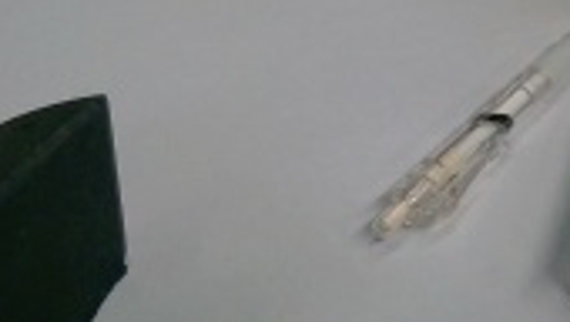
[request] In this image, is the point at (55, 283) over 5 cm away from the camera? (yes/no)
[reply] Yes.
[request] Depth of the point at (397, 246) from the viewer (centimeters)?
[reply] Maybe 20.2 cm.
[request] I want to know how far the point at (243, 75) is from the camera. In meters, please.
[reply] Looks like 0.240 m.
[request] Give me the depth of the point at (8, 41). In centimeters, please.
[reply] About 23.4 cm from the camera.
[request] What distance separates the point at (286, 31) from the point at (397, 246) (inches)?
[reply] approx 3.7 in
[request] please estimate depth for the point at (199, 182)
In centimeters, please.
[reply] Approximately 20.8 cm.
